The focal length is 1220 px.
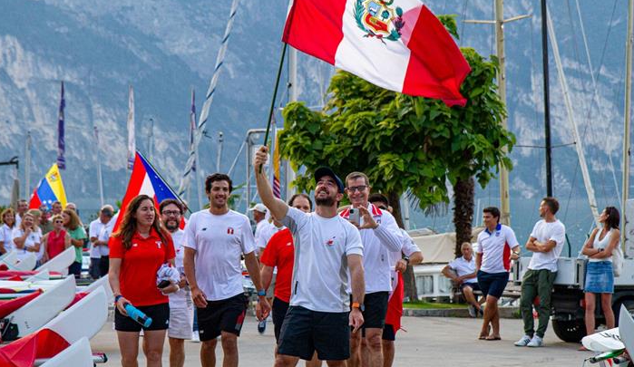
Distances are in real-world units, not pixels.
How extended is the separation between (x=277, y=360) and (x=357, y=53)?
157 inches

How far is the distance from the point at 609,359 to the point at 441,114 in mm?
13132

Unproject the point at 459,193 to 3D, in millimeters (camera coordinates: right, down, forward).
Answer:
(3221, 226, 27537)

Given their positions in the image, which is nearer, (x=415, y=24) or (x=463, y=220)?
(x=415, y=24)

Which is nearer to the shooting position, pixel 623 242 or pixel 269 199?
pixel 269 199

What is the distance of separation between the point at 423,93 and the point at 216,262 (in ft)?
8.43

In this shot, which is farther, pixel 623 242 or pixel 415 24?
pixel 623 242

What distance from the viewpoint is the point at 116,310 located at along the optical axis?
10.7 m

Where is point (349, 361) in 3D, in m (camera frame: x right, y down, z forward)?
(0.31, 1.71, 11.74)

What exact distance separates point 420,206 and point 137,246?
44.1ft

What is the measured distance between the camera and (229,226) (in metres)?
11.0

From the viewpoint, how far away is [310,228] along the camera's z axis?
922cm

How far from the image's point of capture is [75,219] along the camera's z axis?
22.6 metres

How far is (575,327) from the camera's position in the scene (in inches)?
718

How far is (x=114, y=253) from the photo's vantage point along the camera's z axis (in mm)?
10659

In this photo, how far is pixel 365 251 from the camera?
453 inches

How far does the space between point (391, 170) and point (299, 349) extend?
13747mm

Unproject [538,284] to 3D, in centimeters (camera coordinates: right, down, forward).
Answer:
(318, 146, 1747)

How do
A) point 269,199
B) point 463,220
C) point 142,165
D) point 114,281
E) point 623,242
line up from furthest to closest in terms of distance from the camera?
point 463,220 → point 623,242 → point 142,165 → point 114,281 → point 269,199

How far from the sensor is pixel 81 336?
26.1 ft

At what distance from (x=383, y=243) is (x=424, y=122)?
1160cm

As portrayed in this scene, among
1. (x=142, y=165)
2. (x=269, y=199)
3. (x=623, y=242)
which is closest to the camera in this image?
(x=269, y=199)

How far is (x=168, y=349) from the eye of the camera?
16.5 m
